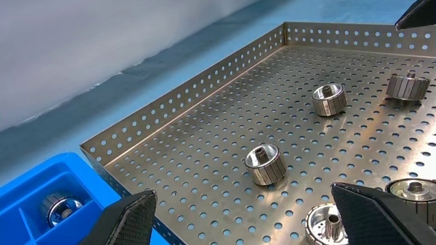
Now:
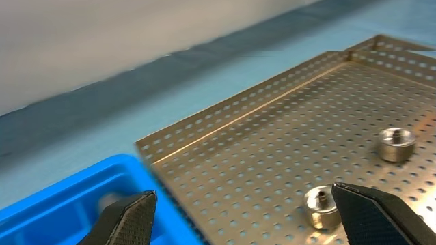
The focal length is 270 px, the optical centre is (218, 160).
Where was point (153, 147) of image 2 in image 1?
[101, 148]
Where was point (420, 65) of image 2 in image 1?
[345, 34]
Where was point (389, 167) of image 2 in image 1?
[327, 122]
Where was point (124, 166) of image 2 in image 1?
[65, 165]
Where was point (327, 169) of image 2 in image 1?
[271, 135]
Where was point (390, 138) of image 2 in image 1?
[321, 94]
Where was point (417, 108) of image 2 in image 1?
[348, 70]
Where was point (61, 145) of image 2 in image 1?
[14, 169]
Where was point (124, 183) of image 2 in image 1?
[68, 183]
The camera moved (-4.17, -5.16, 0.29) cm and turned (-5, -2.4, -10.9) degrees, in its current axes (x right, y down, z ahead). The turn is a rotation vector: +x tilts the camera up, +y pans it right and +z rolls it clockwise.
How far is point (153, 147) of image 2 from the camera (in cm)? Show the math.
Same point in image 1: (101, 148)
Lens distortion: small
Without the rotation = (101, 148) rotated by (5, 2.4, 10.9) degrees = (119, 104)
Shift in y = 104 − 147 = -43 px
Pixels from centre = 104 − 160 = -56 px
Depth = (focal length × move down − pixels from centre × move ahead) / shift = (270 × (-5.16) − (-56) × 0.29) / (-43) = (-1393.2 − (-16.24)) / (-43) = -1376.96 / (-43) = 32.0 cm
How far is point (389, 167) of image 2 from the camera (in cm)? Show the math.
Same point in image 1: (327, 122)
Lens distortion: small
Without the rotation = (327, 122) rotated by (5, 2.4, 10.9) degrees = (350, 120)
Shift in y = 120 − 167 = -47 px
Pixels from centre = 120 − 160 = -40 px
Depth = (focal length × move down − pixels from centre × move ahead) / shift = (270 × (-5.16) − (-40) × 0.29) / (-47) = (-1393.2 − (-11.6)) / (-47) = -1381.6 / (-47) = 29.4 cm
